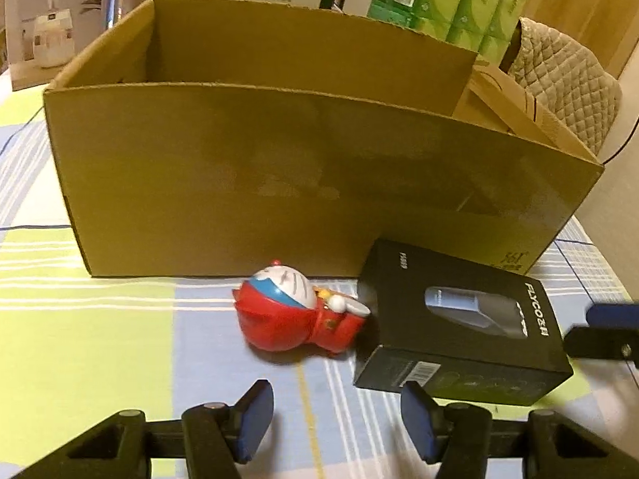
> Estimate the true distance between the cardboard box at (301,136) and the toy at (281,311). (in millimeters)
82 millimetres
> Determine whether the toy at (281,311) is narrower than 74 millimetres. Yes or no?
yes
> What's the span of the toy at (281,311) along its longest direction in millimeters?
67 millimetres
